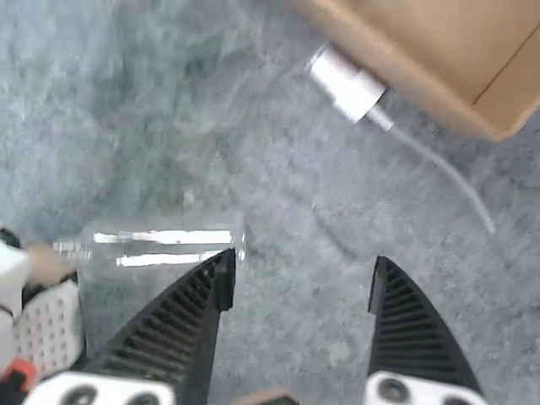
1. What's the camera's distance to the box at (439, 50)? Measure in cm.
About 21.9 cm from the camera.
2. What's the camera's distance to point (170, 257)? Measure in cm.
About 25.3 cm from the camera.
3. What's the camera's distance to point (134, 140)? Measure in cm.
About 23.6 cm from the camera.
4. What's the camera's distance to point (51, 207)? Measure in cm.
About 24.5 cm from the camera.
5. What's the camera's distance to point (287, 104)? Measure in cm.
About 22.9 cm from the camera.
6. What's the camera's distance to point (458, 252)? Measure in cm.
About 24.9 cm from the camera.
